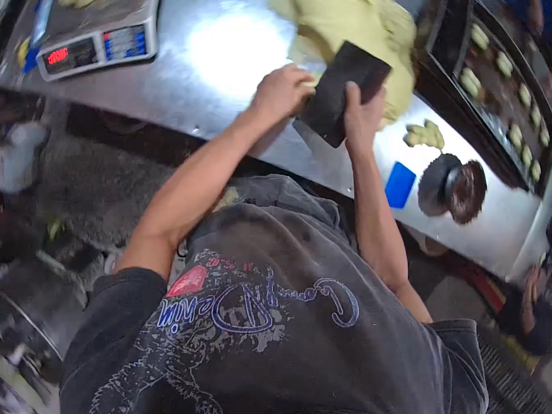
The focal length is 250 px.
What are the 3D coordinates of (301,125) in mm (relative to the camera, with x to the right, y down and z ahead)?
(59, -188, 564)

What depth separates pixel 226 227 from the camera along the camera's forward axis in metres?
0.33

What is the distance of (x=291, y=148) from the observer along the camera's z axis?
1.924 ft

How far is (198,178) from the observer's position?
324 millimetres

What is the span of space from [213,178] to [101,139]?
1.28 m

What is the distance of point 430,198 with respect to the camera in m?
0.68

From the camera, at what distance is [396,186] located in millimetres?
652

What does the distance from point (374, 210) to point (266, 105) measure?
9.56 inches

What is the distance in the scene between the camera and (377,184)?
0.40 meters

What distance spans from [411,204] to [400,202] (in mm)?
46

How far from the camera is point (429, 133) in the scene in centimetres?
59.8

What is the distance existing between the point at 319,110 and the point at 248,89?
0.568 feet

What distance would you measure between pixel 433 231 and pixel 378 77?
567 millimetres

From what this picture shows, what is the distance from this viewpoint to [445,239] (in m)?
0.75

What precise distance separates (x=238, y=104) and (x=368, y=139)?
0.30 meters

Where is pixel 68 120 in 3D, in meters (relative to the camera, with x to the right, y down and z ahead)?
(-1.247, -0.547, 1.082)

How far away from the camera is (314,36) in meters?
0.47

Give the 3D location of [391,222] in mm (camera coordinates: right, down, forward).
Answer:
(196, 25, 398)
